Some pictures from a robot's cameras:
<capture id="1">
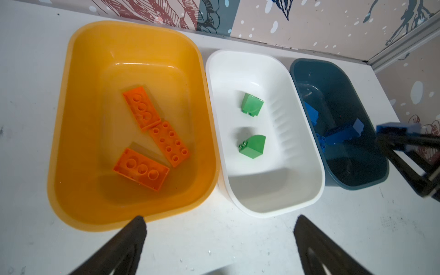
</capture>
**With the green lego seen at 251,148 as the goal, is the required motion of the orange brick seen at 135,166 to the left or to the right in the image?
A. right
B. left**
A

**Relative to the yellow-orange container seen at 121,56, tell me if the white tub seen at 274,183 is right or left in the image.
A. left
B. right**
B

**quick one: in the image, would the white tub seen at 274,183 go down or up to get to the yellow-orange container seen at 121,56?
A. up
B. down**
A

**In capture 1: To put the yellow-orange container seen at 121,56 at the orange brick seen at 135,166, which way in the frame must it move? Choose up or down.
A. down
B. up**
A

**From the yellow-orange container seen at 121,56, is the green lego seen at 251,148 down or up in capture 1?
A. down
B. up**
A

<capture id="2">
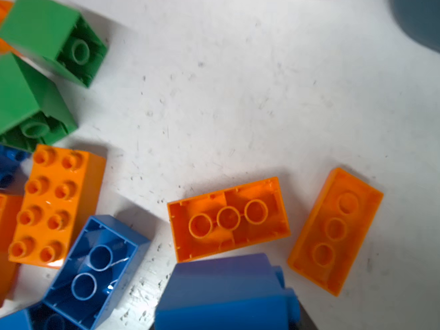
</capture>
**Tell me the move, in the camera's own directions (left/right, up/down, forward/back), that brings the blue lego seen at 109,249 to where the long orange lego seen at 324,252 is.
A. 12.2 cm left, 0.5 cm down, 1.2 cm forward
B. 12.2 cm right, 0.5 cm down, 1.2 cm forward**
B

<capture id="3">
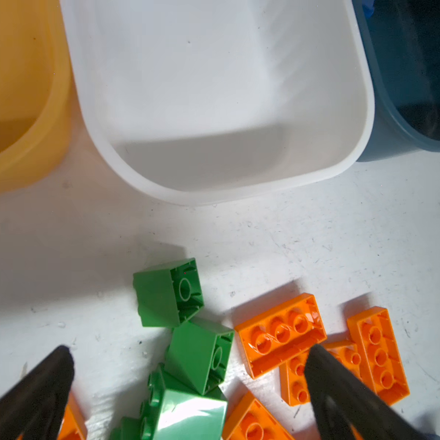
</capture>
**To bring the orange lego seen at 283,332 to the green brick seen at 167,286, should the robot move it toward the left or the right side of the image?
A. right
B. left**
B

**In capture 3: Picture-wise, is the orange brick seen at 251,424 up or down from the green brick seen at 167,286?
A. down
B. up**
A

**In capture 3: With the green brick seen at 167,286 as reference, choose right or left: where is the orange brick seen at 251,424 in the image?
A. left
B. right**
B

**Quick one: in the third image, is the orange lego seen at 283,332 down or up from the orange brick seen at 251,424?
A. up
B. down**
A

